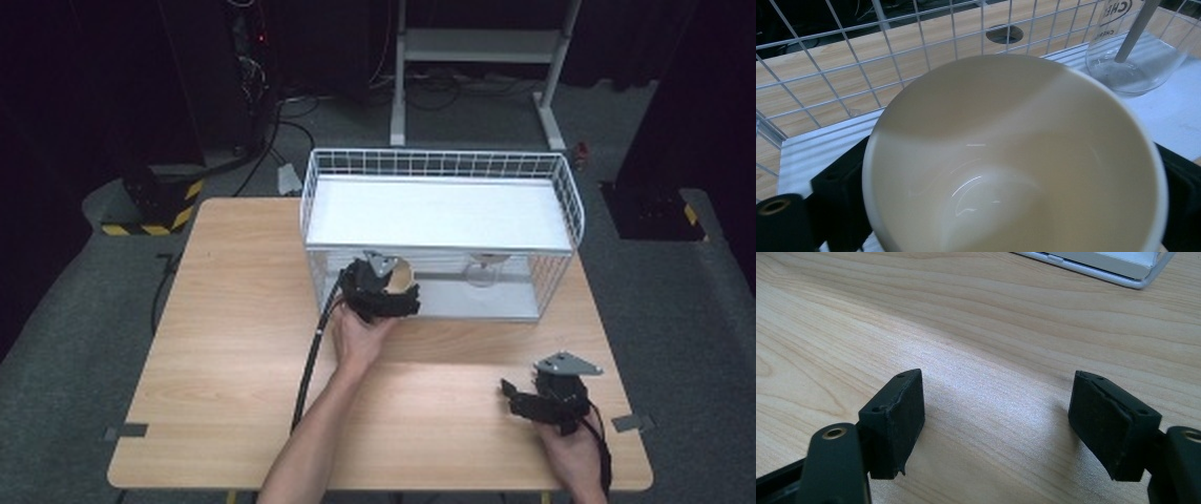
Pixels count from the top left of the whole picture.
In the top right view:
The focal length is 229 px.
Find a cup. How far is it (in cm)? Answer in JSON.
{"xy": [1013, 158], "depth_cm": 11.7}
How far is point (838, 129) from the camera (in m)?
0.184
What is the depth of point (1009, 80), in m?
0.094
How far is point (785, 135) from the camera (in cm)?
18.5
